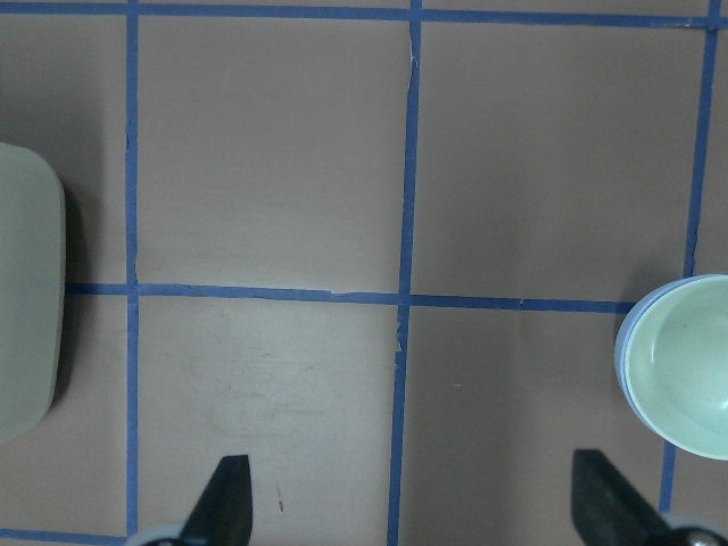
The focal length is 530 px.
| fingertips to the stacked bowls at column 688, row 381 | 38.9 cm |
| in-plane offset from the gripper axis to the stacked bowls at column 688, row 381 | right: 25.9 cm / down: 6.5 cm |
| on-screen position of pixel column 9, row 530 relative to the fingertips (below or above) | below |
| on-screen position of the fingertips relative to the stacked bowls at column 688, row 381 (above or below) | below |
